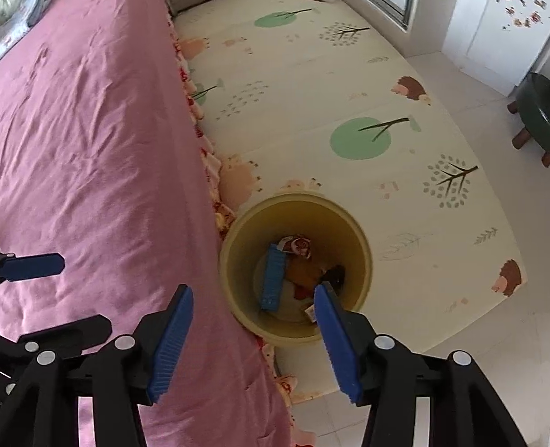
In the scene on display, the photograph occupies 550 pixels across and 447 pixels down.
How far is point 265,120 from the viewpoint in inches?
35.91

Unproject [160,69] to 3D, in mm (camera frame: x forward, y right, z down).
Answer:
(490, -237, -328)

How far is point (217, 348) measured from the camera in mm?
310

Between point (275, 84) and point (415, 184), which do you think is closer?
point (415, 184)

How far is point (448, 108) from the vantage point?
0.866m

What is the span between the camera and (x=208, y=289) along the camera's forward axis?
1.173ft

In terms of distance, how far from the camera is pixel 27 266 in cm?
14.8

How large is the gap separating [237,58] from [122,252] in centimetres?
102.9

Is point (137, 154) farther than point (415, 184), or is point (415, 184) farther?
point (415, 184)

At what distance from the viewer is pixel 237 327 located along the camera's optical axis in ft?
1.378

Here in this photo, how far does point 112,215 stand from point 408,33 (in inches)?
46.47

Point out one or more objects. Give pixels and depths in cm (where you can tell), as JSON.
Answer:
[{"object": "cream play mat", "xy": [346, 96], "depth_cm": 90.5}, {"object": "white wardrobe", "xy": [513, 5]}, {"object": "yellow bin", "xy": [296, 332]}, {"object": "bed", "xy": [73, 150], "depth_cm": 34.2}]

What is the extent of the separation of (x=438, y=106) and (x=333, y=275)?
2.479ft

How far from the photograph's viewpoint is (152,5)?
62.8 centimetres

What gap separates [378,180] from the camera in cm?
81.5

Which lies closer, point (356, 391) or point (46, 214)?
point (356, 391)

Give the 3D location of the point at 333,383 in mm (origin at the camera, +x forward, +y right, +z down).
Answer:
(679, 172, 446)

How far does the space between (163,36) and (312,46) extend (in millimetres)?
639
